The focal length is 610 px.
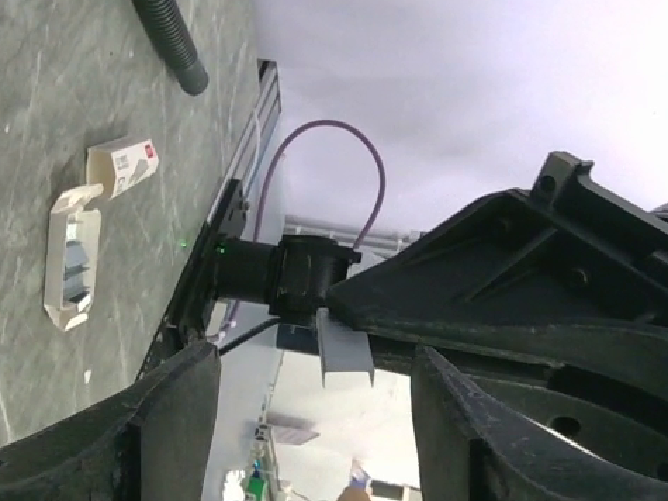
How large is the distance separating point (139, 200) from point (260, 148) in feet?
1.075

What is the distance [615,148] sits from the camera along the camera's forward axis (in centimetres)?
76.6

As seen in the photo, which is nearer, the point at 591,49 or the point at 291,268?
the point at 291,268

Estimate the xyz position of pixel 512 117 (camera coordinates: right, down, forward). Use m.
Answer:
(0.223, -0.165, 0.765)

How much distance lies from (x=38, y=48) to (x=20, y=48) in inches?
0.60

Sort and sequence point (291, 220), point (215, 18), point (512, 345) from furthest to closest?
point (291, 220) > point (215, 18) > point (512, 345)

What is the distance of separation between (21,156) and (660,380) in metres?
0.301

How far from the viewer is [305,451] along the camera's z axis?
8.104 feet

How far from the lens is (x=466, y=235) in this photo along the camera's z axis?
196 millimetres

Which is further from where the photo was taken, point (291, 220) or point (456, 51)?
point (291, 220)

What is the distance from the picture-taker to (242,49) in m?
0.640

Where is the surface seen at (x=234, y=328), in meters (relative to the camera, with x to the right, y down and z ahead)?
(-0.125, 0.098, 0.759)

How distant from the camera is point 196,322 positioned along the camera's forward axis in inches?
23.24

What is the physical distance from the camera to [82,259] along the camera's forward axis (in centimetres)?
36.0

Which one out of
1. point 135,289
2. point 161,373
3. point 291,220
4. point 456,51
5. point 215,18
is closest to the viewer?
point 161,373

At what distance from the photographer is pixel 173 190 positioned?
0.515 metres

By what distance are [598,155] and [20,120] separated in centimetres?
68.7

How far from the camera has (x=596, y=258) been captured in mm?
184

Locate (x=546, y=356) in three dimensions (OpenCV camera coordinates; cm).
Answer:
(6.0, 3.0, 16.9)

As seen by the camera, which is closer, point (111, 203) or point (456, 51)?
point (111, 203)

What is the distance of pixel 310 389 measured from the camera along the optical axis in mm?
2113

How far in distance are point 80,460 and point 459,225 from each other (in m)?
0.143

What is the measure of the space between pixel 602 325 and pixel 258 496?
102.9 cm
